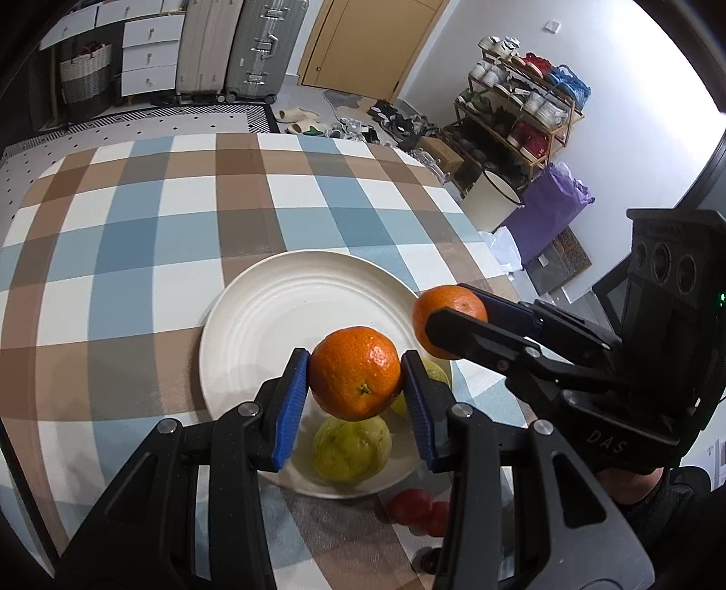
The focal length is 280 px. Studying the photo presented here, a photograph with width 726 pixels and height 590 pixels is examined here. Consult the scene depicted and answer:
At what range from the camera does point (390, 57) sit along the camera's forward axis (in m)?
1.72

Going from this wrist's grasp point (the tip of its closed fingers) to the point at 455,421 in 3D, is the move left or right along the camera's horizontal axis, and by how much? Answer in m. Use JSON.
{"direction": "right", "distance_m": 0.031}

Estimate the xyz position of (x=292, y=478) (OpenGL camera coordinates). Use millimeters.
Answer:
(-39, -121, -140)

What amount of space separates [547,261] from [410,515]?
1.49 meters

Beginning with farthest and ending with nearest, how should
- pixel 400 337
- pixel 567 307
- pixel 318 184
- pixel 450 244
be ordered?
pixel 567 307
pixel 450 244
pixel 318 184
pixel 400 337

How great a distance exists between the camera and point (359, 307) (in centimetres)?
24.9

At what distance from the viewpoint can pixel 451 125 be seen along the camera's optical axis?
4.920 feet

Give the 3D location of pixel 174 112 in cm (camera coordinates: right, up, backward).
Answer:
(-97.3, 92.7, -105.2)

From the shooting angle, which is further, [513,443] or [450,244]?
[450,244]

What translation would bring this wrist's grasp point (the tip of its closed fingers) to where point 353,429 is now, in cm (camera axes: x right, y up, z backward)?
(-0.1, -4.9, -1.5)

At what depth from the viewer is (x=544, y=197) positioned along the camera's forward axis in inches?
40.71

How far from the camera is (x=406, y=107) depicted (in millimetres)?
2054

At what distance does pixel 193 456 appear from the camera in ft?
0.21

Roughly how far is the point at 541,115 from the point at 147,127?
1916mm

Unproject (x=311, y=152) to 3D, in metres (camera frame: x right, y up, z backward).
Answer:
(-0.065, 0.197, -0.382)

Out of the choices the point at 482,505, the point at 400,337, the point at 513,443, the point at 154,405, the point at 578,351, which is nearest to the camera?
the point at 482,505

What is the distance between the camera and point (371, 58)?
1694mm

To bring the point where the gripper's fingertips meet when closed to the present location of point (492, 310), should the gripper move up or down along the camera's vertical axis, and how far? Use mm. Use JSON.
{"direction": "up", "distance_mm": 20}

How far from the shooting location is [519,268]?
1228mm

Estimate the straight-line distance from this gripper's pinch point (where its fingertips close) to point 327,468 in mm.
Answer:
74

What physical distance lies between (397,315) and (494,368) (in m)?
0.16

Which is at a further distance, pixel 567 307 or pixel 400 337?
pixel 567 307

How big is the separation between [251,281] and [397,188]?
0.944 ft

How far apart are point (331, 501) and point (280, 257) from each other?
7.60 inches

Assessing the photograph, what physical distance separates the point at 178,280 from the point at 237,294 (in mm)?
63

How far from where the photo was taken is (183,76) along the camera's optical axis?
3.242ft

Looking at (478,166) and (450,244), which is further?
(478,166)
